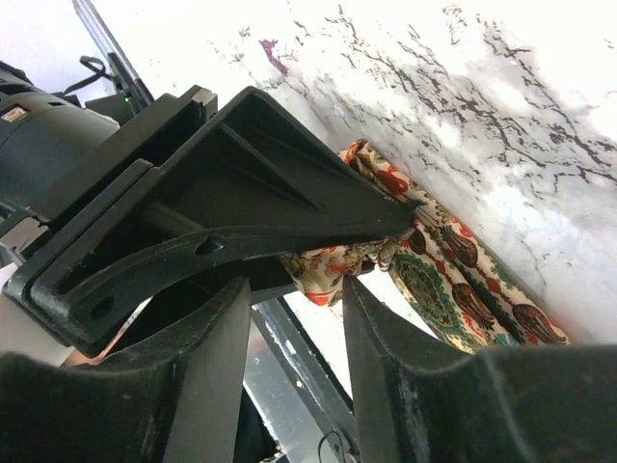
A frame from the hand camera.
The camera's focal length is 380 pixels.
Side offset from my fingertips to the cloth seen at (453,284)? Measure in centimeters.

5.9 centimetres right.

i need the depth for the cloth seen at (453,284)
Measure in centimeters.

Approximately 14.1 centimetres.

